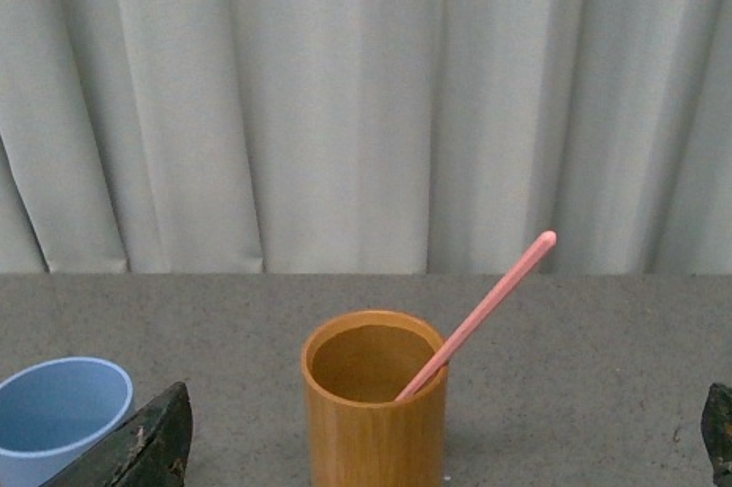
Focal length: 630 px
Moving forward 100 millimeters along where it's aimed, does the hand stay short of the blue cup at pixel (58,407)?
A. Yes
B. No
A. Yes
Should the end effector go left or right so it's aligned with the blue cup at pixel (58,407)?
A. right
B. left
B. left
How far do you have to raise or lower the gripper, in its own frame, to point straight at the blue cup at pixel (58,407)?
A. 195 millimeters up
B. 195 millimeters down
B. 195 millimeters down
